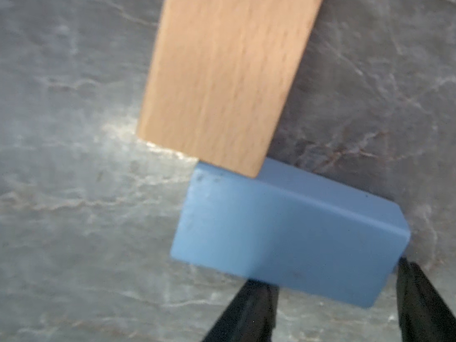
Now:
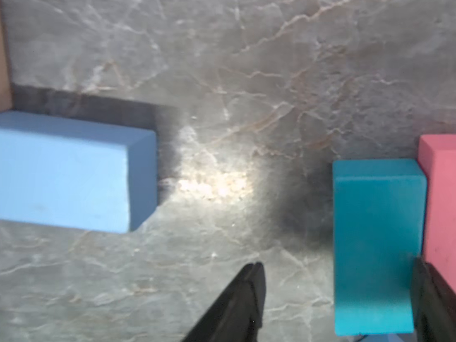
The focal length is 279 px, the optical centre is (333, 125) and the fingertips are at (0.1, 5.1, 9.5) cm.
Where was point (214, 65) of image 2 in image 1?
out of view
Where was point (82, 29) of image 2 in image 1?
[373, 95]
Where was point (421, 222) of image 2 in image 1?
out of view
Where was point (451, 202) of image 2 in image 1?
out of view
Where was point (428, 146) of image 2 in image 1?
out of view
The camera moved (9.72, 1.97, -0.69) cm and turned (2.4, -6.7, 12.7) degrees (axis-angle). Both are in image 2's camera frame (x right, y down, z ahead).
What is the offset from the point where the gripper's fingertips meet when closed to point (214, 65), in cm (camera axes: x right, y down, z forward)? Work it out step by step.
In image 1: out of view, so can't triangulate
Depth by eye ≈ 9.1 cm
Right of the camera ≈ -3.9 cm
Down from the camera ≈ -1.8 cm
From the fingertips = (right, down, depth) − fingertips = (-3.9, -1.8, 9.1) − (0.1, 5.1, 9.5) = (-4.0, -6.9, -0.4) cm
Between the fingers? no
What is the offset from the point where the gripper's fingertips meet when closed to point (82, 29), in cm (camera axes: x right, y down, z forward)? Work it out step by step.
In image 1: (373, 95)
Lens distortion: small
Corrected for the turn = (373, 95) rotated by (-2.4, 6.7, -12.7) degrees = (400, 94)
Parallax in x = 400 − 82 = 318 px
Pixels from centre = 400 − 333 = 67 px
Depth = (focal length × move right − pixels from centre × move ahead) / parallax = (279 × 9.72 − 67 × (-0.69)) / 318 = (2711.88 − (-46.23)) / 318 = 2758.11 / 318 = 8.7 cm
Right of the camera ≈ -7.9 cm
Down from the camera ≈ -2.8 cm
From the fingertips = (right, down, depth) − fingertips = (-7.9, -2.8, 8.7) − (0.1, 5.1, 9.5) = (-8.0, -7.9, -0.8) cm
Between the fingers? no
